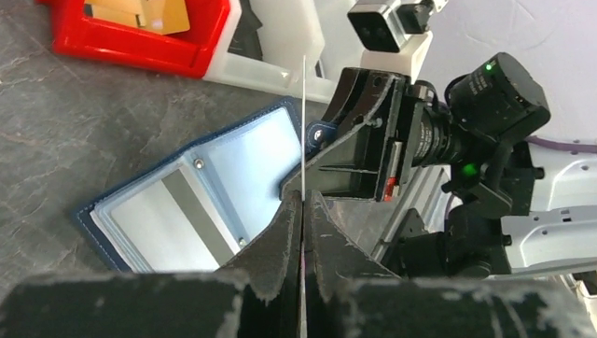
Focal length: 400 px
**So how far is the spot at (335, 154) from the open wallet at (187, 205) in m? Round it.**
0.11 m

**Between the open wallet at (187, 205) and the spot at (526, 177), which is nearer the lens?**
the open wallet at (187, 205)

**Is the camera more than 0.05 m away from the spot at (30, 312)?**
nope

